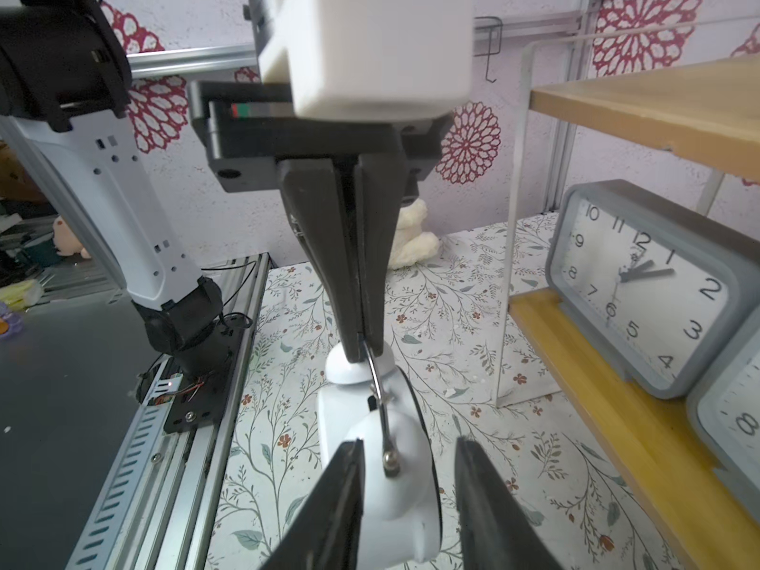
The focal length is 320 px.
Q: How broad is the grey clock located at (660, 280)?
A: Around 147 mm.
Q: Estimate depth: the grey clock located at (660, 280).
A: Around 211 mm.
